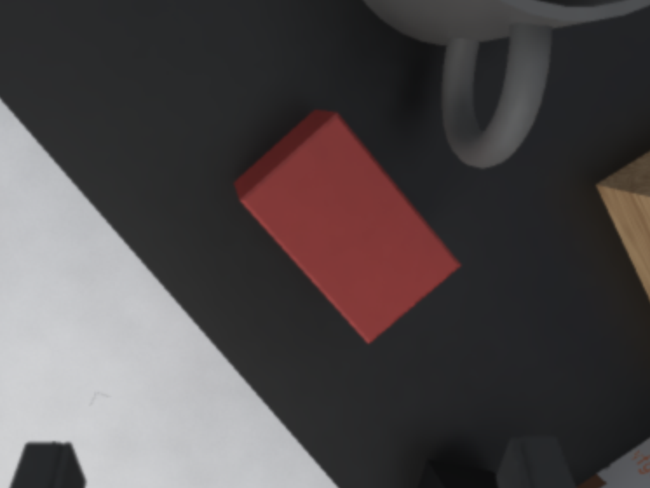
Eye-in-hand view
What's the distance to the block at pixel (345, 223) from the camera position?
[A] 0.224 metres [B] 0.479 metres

[A]

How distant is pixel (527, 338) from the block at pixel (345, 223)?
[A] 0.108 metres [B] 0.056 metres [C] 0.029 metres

[A]

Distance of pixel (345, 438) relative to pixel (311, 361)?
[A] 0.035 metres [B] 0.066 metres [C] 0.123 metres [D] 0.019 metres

[A]

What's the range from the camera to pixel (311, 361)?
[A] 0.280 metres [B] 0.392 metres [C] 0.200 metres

[A]

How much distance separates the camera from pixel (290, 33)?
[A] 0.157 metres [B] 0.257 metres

[B]

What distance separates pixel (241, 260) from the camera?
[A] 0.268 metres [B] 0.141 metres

[A]

